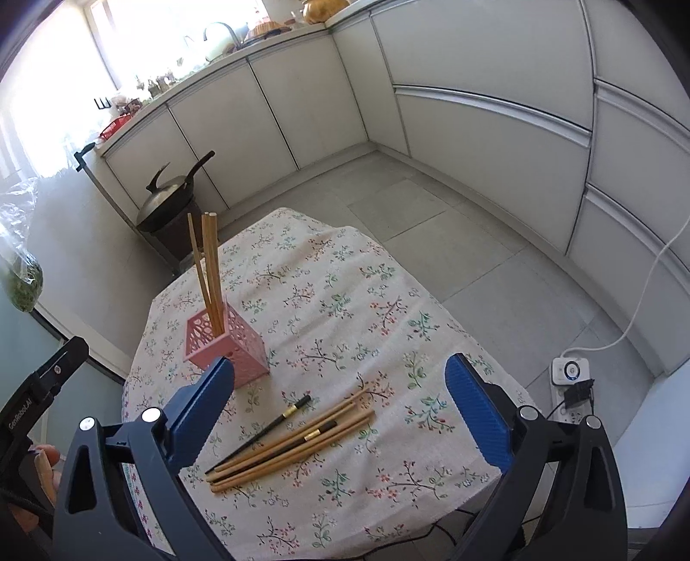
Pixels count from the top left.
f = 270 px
the surface at (302, 266) distance from lens (cm): 47
camera-nearest of the surface at (297, 417) and the surface at (352, 472): surface at (352, 472)
the surface at (489, 437) observed depth (cm): 7
